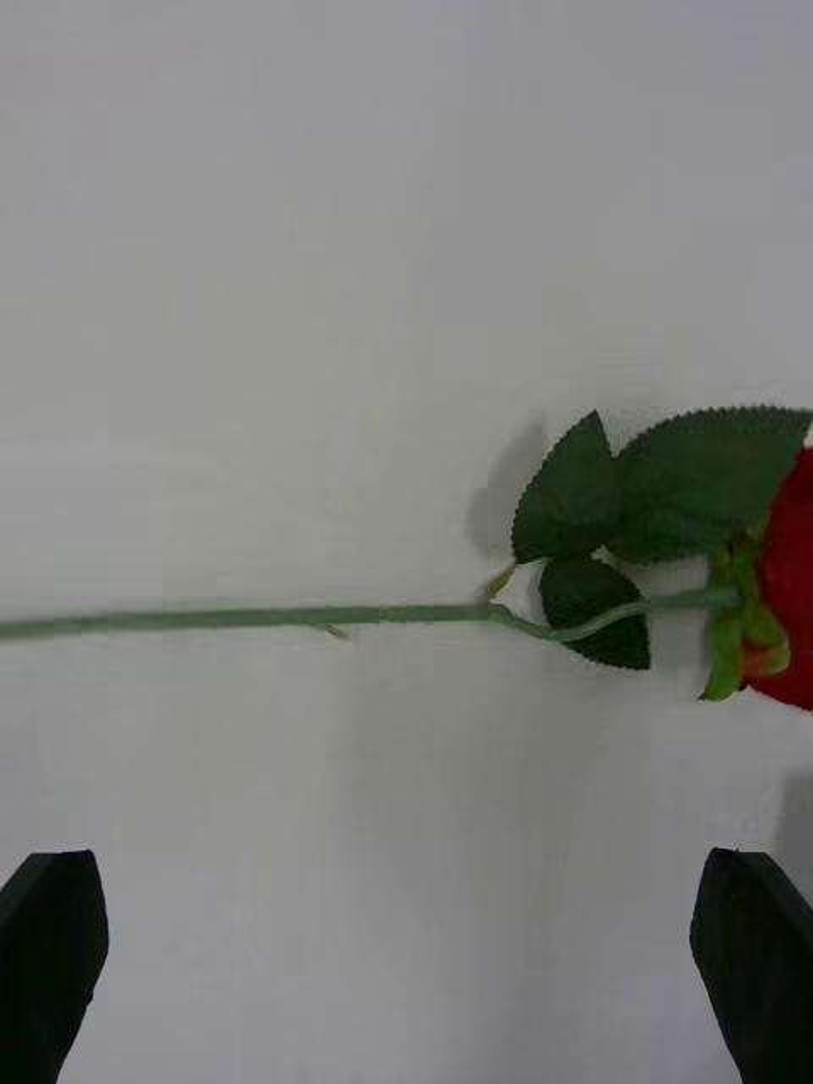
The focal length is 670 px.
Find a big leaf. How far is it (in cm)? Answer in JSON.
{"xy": [695, 483], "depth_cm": 20.9}
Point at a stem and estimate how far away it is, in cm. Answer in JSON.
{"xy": [329, 619], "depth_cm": 23.4}
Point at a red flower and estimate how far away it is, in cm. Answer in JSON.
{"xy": [786, 566], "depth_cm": 21.0}
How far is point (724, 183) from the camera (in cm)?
23.2
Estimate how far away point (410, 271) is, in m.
0.220
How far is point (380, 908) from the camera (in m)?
0.256
